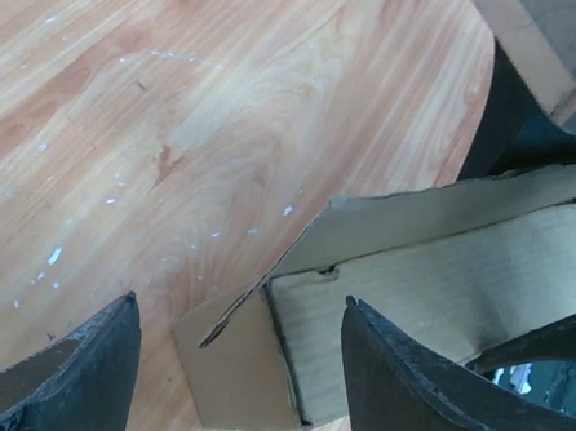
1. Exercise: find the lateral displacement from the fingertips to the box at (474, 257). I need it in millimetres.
Around 90mm right.
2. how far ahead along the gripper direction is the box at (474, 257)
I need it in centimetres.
5.1cm more.
